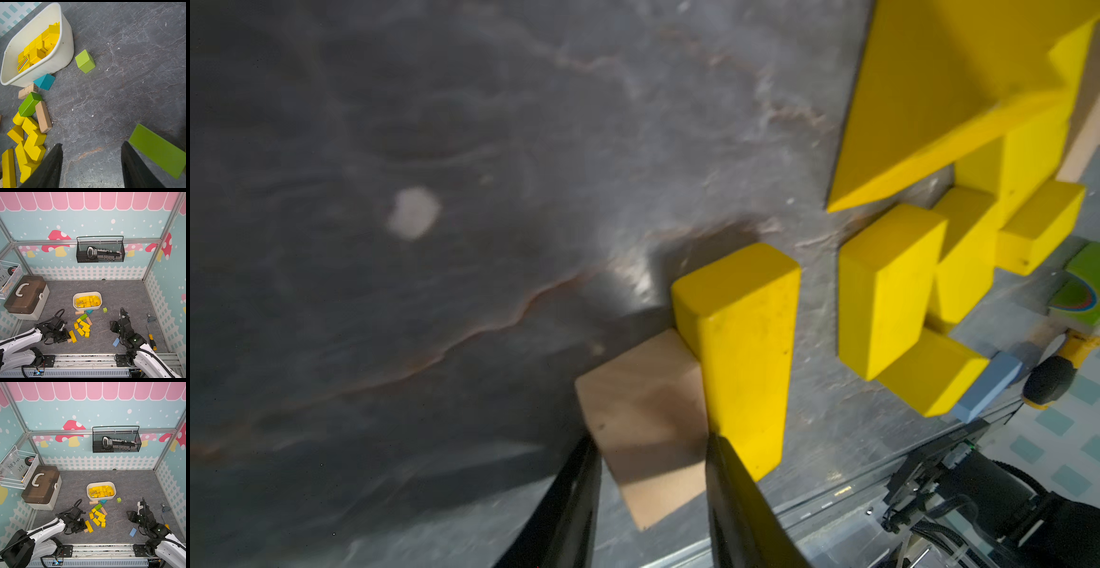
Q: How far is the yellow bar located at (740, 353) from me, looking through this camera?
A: 7.9 centimeters
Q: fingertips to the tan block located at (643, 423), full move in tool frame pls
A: 0.1 centimeters left, 2.3 centimeters up and 0.8 centimeters back
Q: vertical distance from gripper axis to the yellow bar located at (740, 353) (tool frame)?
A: 3.6 centimeters up
